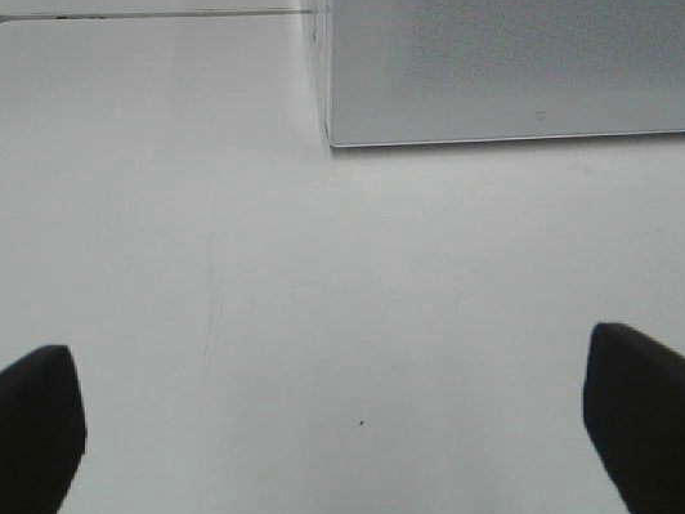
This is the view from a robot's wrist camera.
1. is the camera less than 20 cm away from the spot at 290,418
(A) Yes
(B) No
(B)
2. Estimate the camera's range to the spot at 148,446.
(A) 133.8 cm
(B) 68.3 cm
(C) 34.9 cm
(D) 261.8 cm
(C)
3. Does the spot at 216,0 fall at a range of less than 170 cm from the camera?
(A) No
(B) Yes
(B)
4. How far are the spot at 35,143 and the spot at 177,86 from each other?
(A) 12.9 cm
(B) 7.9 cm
(A)
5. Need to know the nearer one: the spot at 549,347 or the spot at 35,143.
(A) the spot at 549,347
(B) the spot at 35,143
(A)
